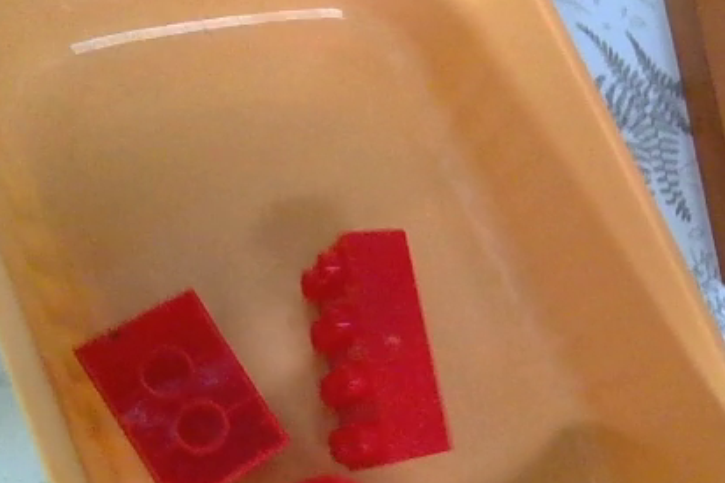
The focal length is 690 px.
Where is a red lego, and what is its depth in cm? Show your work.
Position in the image: (178, 392)
Opposite edges: (133, 319), (233, 480)
Apparent span = sqrt((233 - 133)^2 + (480 - 319)^2) = 190 px
Actual span: about 4.7 cm
Distance = focal length * actual span / apparent span = 690 * 4.7 / 190 = 17.1 cm
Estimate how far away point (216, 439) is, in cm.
17.0
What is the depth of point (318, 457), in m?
0.20
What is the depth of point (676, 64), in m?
0.33
